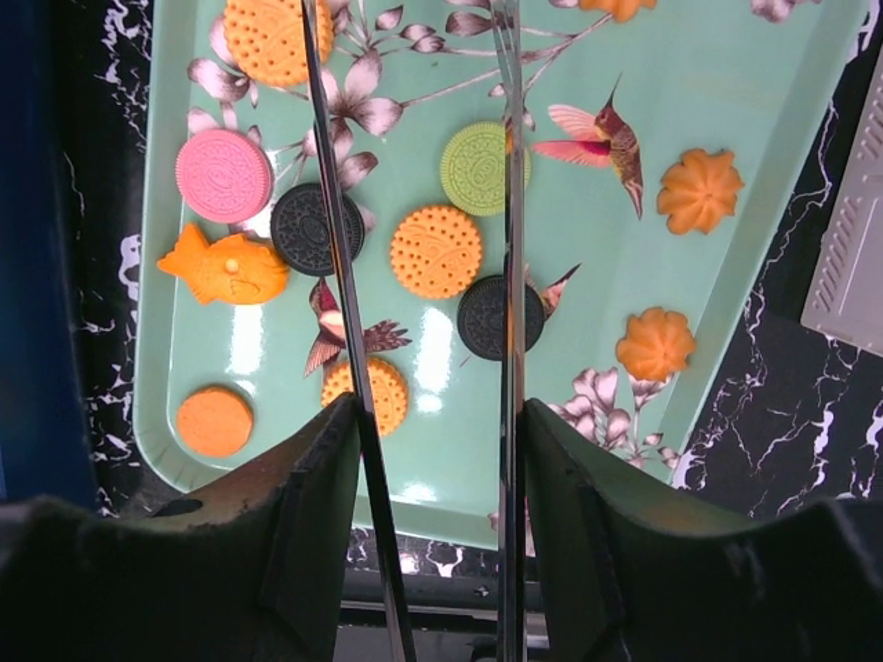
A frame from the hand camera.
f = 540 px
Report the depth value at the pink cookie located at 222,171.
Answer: 26.3 centimeters
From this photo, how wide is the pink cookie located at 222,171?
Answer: 4.6 centimeters
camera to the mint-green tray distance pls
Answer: 25.9 centimeters
